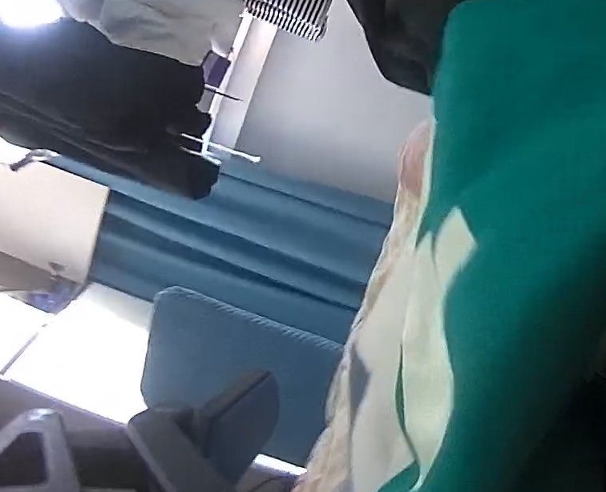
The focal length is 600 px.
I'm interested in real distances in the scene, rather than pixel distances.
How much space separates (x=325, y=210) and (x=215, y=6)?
965 mm

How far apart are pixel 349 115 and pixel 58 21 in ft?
4.208

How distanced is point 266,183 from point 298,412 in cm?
108.8

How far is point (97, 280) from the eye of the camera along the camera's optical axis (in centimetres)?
238.4

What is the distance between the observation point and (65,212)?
2.325 meters

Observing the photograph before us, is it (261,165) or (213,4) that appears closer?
(213,4)

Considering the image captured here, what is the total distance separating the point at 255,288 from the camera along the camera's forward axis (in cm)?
227.5

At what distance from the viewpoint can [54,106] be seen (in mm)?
1191

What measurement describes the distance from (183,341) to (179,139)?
485 millimetres

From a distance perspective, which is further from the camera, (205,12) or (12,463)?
(205,12)

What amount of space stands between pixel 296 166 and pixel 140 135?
1153 mm

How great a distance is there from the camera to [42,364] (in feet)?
5.317

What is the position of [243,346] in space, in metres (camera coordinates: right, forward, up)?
(-0.147, 1.412, -0.238)

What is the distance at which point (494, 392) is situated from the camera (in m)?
0.081

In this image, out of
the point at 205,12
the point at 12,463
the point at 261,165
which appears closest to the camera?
the point at 12,463

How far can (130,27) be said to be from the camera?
1427mm

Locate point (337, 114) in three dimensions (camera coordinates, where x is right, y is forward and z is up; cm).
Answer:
(12.6, 232.6, 52.2)

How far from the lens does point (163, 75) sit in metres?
1.375

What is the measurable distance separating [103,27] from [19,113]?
0.336 metres

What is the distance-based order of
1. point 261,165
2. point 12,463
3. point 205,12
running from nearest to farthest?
point 12,463 < point 205,12 < point 261,165

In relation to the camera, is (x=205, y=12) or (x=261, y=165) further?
(x=261, y=165)

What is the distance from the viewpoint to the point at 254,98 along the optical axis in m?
2.306

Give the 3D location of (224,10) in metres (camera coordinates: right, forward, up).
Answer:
(-0.236, 1.550, 0.640)
